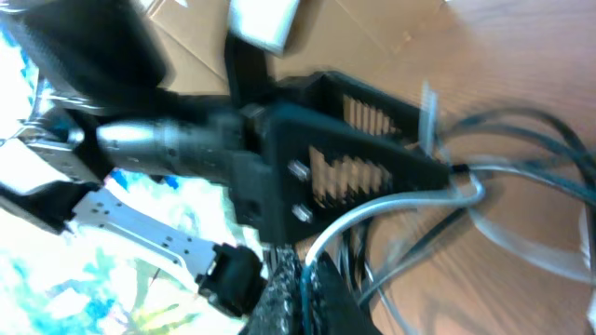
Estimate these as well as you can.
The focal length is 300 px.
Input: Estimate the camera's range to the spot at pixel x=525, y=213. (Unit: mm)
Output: About 294 millimetres
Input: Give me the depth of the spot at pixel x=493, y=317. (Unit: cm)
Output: About 26.2 centimetres
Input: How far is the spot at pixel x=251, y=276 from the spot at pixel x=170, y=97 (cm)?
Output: About 32.5 centimetres
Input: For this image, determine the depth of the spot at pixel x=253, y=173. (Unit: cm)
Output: About 13.1 centimetres
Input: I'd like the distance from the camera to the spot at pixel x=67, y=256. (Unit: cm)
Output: About 101.4 centimetres
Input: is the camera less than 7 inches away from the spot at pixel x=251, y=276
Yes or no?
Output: No
